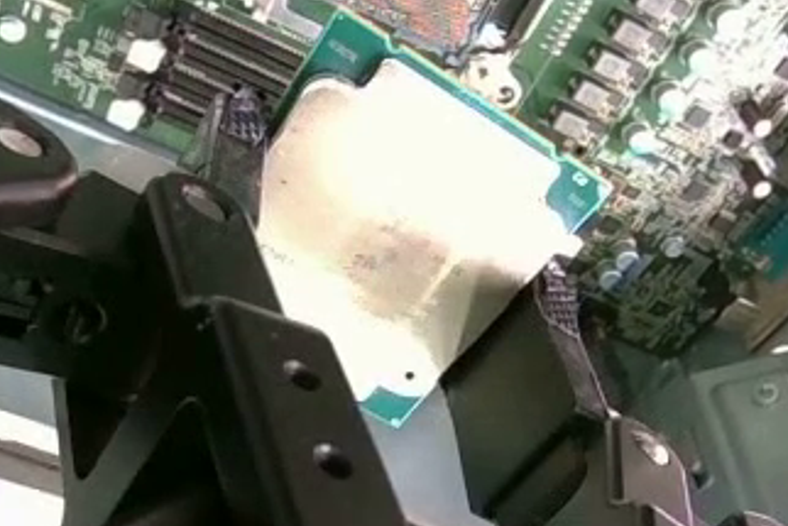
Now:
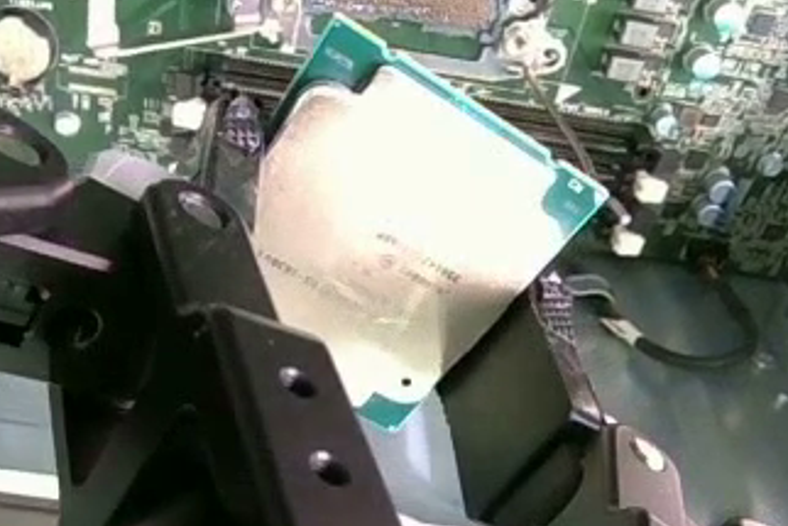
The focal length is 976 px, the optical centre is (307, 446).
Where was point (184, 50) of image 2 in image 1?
out of view
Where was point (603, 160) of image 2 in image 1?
hidden
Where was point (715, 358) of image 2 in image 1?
hidden
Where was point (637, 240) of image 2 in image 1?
hidden
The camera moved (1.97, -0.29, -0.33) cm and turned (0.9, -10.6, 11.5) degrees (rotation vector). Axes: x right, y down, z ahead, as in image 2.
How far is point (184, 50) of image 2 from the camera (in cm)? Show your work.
Same point in image 1: out of view, so can't triangulate
Depth by eye: about 29.6 cm
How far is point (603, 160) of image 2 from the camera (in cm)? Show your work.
Same point in image 1: hidden, so can't triangulate
Depth by eye: about 31.3 cm
